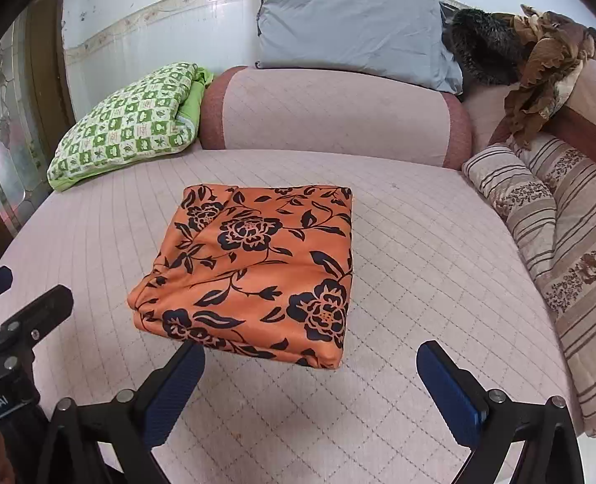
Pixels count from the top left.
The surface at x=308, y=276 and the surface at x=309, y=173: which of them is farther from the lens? The surface at x=309, y=173
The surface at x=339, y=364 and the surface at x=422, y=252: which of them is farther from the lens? The surface at x=422, y=252
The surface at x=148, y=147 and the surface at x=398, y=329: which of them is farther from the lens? The surface at x=148, y=147
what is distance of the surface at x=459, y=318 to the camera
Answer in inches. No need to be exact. 11 inches
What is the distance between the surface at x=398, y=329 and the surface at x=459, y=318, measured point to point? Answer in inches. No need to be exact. 4 inches
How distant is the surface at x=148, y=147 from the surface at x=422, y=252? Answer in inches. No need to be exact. 26 inches
